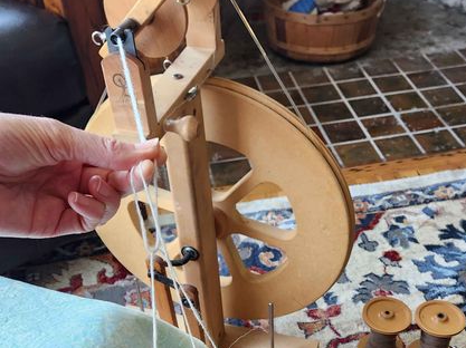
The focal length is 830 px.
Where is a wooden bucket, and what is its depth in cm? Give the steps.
Pixel: (319, 27)
Edges: (265, 19), (376, 34)
Span in the image = √((376 − 265)² + (34 − 19)²) = 112 px
True span ≈ 29.6 cm
Distance from the camera = focal length × true span / span in the image = 830 × 29.6 / 112 = 219.4 cm
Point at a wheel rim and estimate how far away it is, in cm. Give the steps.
Pixel: (269, 165)
Edges: (108, 105), (325, 290)
Span in the image = √((325 − 108)² + (290 − 105)²) = 285 px
True span ≈ 37.2 cm
Distance from the camera = focal length × true span / span in the image = 830 × 37.2 / 285 = 108.3 cm
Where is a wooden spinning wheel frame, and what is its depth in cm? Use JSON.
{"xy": [218, 212], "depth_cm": 113.7}
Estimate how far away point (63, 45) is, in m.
1.380
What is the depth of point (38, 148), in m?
0.891
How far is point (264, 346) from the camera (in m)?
1.256
